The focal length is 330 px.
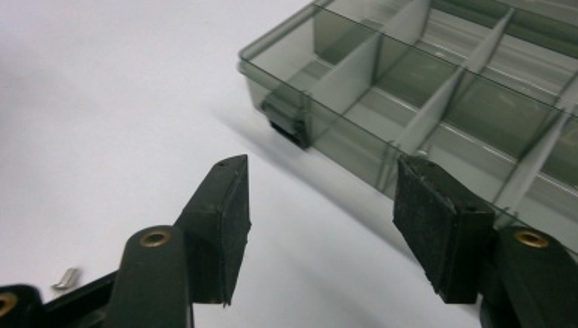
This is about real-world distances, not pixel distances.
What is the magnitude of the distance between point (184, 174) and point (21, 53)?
0.198 metres

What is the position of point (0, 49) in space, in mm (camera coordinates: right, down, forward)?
(-235, -94, 270)

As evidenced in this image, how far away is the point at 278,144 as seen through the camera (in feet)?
0.634

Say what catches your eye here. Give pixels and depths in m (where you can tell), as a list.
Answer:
- box (442,85)
- pin (65,278): 0.153 m

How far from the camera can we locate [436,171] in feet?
0.281

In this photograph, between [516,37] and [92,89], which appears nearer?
[516,37]

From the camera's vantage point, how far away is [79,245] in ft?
0.547

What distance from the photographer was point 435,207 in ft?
0.251

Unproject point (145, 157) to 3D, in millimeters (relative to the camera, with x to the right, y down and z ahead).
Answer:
(-84, -4, 195)

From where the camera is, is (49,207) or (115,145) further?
(115,145)

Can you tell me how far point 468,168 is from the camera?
17.3 centimetres

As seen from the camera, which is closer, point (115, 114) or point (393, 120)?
point (393, 120)

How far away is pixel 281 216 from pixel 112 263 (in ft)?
0.278

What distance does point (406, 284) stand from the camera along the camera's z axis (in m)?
0.144

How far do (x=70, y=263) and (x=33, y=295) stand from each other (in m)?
0.126

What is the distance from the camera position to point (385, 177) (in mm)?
156

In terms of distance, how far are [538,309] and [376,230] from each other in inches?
4.35

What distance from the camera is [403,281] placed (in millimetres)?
145
